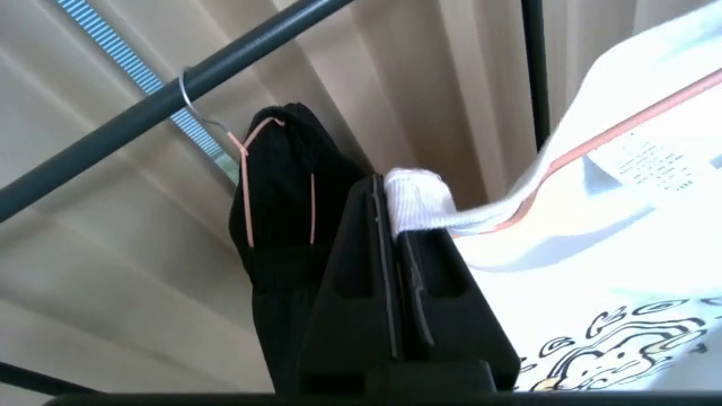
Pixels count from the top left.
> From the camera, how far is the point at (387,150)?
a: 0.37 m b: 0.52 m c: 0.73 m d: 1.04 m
c
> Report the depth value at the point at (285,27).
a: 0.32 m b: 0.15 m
a
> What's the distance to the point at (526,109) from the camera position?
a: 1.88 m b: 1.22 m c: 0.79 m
c
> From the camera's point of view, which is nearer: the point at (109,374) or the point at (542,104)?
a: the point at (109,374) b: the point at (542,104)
b
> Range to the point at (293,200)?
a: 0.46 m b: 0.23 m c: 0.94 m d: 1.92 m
a
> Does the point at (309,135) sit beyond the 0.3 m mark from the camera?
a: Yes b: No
a
